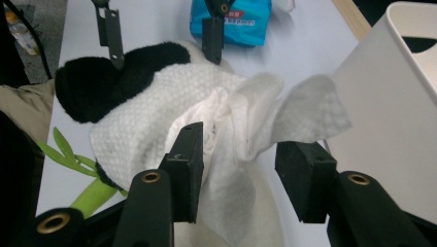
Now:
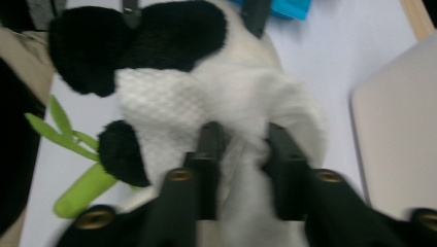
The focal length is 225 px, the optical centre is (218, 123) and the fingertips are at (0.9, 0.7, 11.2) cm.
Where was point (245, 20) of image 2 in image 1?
[205, 52]
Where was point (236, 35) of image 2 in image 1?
[198, 64]
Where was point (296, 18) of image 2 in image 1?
[256, 44]
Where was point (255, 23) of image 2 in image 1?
[212, 54]
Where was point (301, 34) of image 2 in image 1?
[264, 57]
